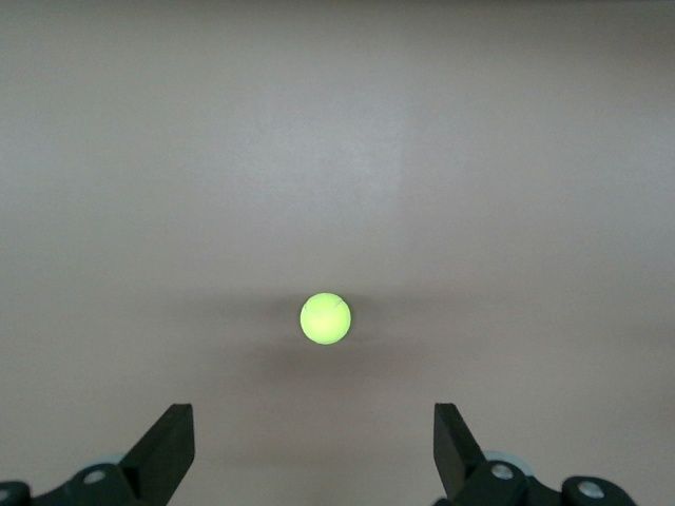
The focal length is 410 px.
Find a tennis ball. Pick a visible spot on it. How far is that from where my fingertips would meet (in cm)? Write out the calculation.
Where the fingertips would meet: pixel (315, 412), depth: about 16.4 cm
Tennis ball: pixel (324, 315), depth: about 50.0 cm
Forward = object depth - fingertip depth = 50.0 - 16.4 = 33.6 cm
Right of the fingertips: about -1.0 cm
Down from the fingertips: about 0.9 cm
Straight-line distance = sqrt(forward^2 + right^2 + down^2) = sqrt(33.6^2 + (-1.0)^2 + 0.9^2) = 33.6 cm
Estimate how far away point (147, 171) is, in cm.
52.9
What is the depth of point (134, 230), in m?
0.537
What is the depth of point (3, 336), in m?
0.550
